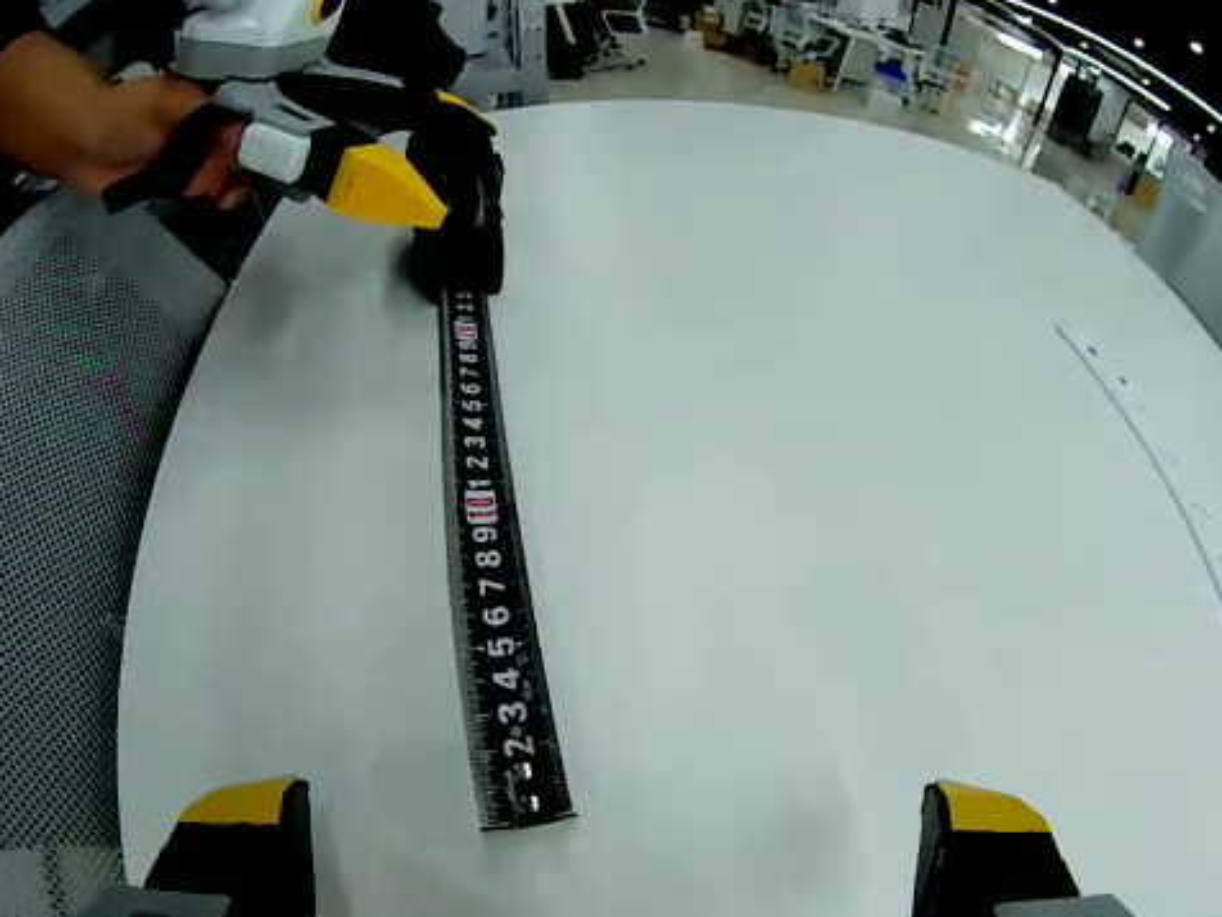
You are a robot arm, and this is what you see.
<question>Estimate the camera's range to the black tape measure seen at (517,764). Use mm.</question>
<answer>132 millimeters</answer>
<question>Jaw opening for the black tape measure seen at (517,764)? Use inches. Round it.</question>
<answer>1 inch</answer>
